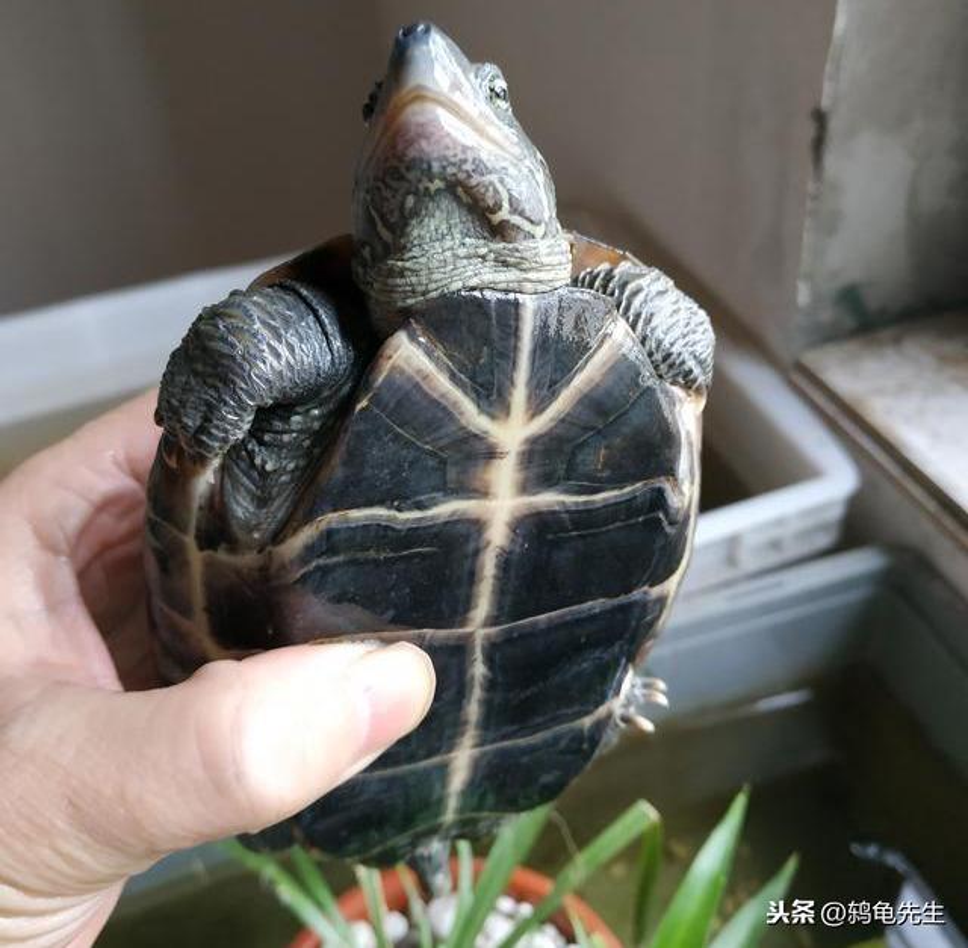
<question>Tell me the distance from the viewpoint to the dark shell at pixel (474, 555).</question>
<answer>Around 290 mm.</answer>
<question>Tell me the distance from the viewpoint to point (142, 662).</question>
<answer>Around 408 mm.</answer>
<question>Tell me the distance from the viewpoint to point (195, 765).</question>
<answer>Around 276 mm.</answer>
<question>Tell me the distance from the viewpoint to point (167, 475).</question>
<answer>Around 293 mm.</answer>
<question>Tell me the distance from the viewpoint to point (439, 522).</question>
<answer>Around 284 mm.</answer>
